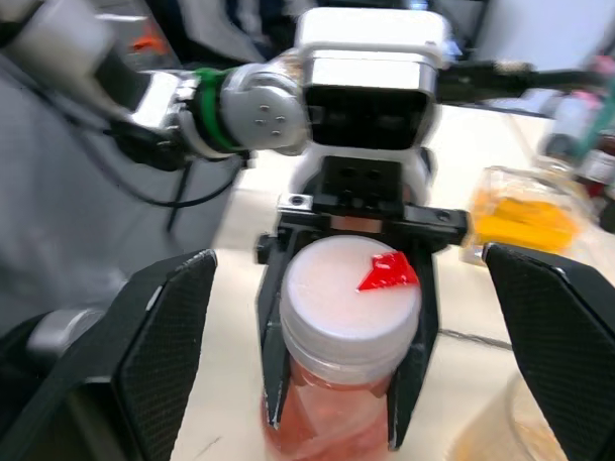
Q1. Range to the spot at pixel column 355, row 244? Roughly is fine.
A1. 5 in

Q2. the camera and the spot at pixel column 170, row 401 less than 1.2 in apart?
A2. no

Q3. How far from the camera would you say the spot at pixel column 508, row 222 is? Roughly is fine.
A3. 14 in

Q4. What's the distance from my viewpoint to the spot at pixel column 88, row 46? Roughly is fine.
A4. 10 in

